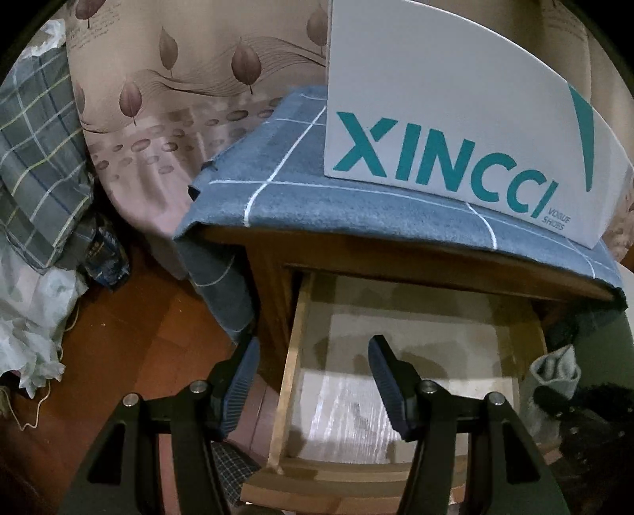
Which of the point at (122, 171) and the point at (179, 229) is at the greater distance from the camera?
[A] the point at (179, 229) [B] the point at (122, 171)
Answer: [B]
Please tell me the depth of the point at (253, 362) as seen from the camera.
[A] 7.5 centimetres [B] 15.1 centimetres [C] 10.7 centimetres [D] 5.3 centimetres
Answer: [C]
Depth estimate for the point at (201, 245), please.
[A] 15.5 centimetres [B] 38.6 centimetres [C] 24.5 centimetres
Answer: [A]
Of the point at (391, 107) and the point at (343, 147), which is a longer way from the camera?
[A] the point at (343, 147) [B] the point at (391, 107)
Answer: [A]
